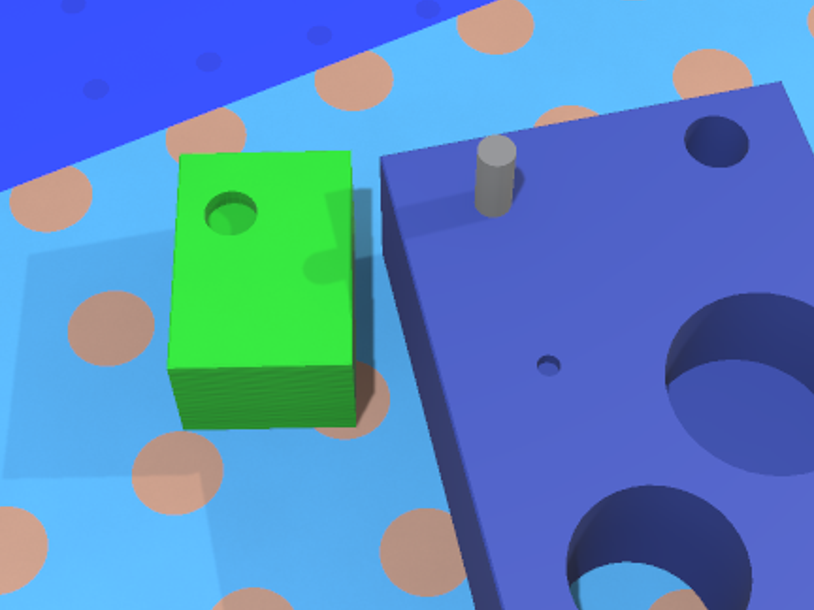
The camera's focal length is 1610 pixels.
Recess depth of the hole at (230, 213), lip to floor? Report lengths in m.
0.005 m
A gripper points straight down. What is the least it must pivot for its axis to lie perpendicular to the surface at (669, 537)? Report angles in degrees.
90 degrees
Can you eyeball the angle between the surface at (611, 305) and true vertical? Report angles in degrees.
90 degrees
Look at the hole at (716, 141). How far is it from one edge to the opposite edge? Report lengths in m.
0.016 m
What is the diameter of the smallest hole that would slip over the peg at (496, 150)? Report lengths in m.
0.009 m
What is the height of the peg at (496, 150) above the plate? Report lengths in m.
0.021 m
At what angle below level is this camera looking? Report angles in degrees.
60 degrees
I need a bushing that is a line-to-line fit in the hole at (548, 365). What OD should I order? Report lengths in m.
0.005 m
